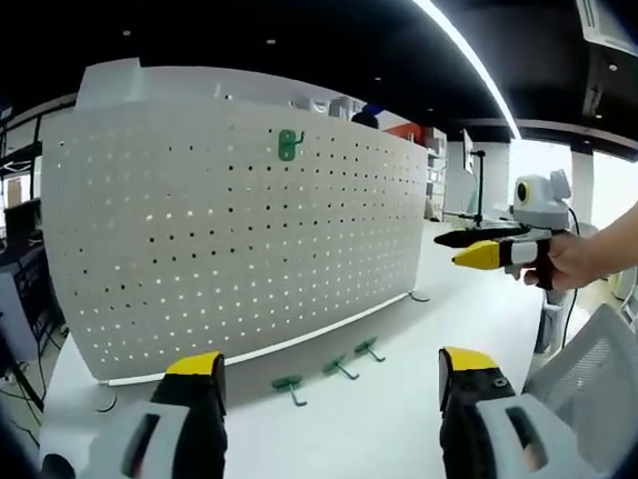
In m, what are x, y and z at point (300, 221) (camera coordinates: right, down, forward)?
(-0.027, -0.026, 0.339)

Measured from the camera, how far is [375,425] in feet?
0.688

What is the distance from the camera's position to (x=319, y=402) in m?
0.250

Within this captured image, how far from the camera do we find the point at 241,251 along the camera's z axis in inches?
11.66

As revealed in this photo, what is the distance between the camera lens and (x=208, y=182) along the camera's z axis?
9.96 inches

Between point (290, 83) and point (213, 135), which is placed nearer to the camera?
point (213, 135)

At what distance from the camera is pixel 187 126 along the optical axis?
0.722ft

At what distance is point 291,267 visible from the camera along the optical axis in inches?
13.64

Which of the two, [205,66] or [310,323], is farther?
[205,66]

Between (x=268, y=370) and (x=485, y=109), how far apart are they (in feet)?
16.562

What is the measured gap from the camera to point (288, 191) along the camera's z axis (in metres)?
0.318

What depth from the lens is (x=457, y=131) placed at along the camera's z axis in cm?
413.2

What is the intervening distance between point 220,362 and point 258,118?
0.278m

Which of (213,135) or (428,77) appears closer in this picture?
(213,135)

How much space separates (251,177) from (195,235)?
10.1cm

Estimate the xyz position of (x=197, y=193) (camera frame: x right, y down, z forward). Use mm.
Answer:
(-144, -54, 248)

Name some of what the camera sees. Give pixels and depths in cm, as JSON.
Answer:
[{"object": "table", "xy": [360, 440], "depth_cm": 18.9}]
